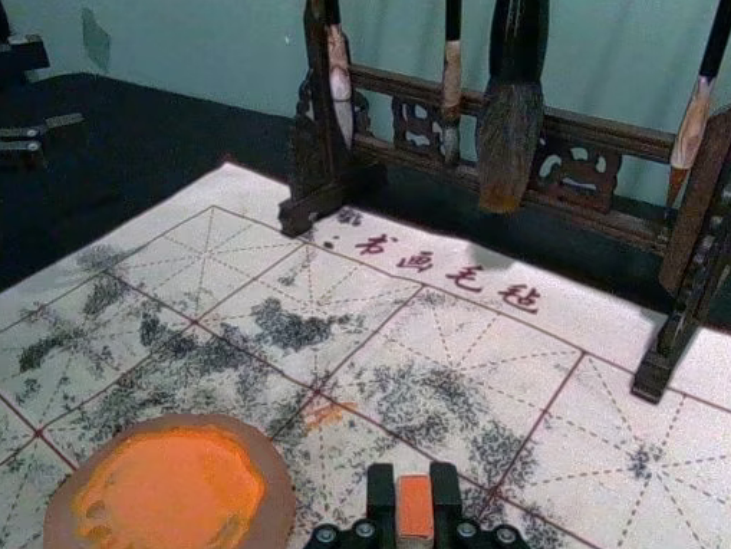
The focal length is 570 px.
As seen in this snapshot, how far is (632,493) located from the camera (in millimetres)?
222

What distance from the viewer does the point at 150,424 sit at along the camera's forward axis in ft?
0.860

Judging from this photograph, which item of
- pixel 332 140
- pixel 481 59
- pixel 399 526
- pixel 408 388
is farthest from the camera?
pixel 481 59

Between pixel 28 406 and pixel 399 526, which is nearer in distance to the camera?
pixel 399 526

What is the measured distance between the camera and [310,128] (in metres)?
0.378

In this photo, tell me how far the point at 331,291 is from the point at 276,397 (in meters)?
0.085

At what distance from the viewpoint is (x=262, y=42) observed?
54.4cm

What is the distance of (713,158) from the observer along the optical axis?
230 millimetres

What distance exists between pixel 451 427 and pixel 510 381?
40 millimetres

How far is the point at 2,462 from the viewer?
0.885 ft

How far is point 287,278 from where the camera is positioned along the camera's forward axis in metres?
0.363

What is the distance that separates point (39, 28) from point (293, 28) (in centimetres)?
46.7

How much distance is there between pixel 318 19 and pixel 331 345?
0.194 m

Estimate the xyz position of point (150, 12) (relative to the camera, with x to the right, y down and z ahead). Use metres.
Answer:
(-0.230, -0.280, 0.621)

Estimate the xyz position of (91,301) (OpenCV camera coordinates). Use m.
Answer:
(-0.174, 0.017, 0.364)

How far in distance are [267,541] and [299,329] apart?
13.1 centimetres

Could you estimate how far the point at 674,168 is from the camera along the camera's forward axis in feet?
0.776

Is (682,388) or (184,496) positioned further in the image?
(682,388)

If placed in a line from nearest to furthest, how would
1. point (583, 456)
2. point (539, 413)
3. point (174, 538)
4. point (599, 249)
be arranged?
1. point (174, 538)
2. point (583, 456)
3. point (539, 413)
4. point (599, 249)

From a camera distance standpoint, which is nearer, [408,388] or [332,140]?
[408,388]

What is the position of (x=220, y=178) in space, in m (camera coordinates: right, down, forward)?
(-0.121, -0.079, 0.480)

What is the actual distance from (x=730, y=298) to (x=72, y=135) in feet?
1.224

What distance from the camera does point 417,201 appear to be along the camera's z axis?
41.9cm
